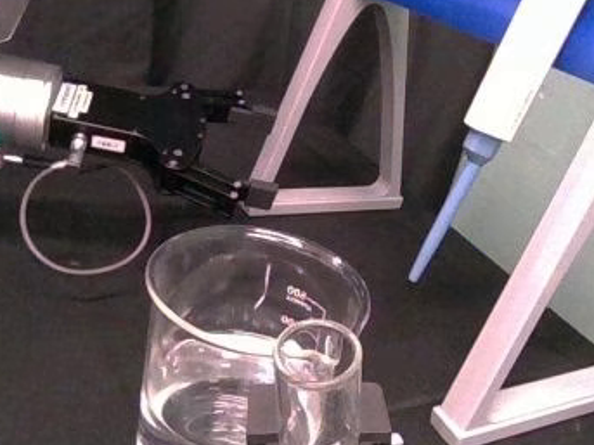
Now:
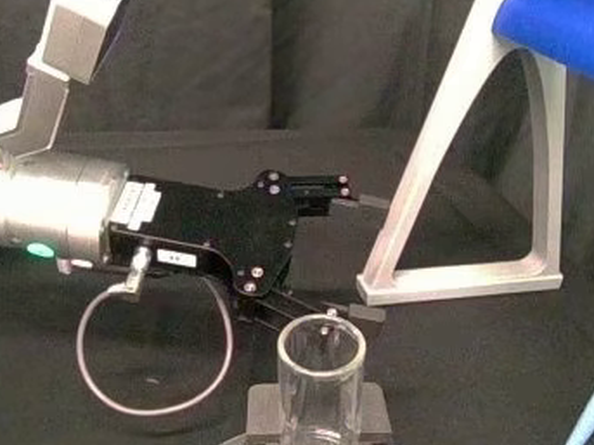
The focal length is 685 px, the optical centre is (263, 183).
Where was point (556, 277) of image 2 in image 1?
[397, 199]
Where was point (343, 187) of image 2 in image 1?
[240, 99]
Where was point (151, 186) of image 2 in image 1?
[83, 87]
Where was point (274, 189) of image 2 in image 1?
[185, 96]
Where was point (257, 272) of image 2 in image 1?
[178, 152]
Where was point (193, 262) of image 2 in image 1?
[121, 147]
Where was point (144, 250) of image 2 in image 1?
[81, 135]
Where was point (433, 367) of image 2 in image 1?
hidden
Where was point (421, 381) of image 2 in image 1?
hidden
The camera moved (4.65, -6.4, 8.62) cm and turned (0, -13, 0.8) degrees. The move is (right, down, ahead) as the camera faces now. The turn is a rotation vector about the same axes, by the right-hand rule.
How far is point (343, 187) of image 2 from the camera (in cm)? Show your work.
Match in image 1: (240, 99)
Lens distortion: small
Corrected for the turn = (240, 99) rotated by (0, 13, -0.8) degrees = (396, 97)
Shift in y = 97 - 187 = -90 px
Pixels from centre = 97 - 183 = -86 px
Depth = (focal length · move down - pixels from centre · move ahead) / shift = (685 · (-6.4) - (-86) · 8.62) / (-90) = (-4384 - (-741.32)) / (-90) = -3642.68 / (-90) = 40.5 cm
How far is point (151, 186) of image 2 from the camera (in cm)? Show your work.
Match in image 1: (83, 87)
Lens distortion: small
Corrected for the turn = (83, 87) rotated by (0, 13, -0.8) degrees = (241, 92)
Shift in y = 92 - 186 = -94 px
Pixels from centre = 92 - 183 = -91 px
Depth = (focal length · move down - pixels from centre · move ahead) / shift = (685 · (-6.4) - (-91) · 8.62) / (-94) = (-4384 - (-784.42)) / (-94) = -3599.58 / (-94) = 38.3 cm
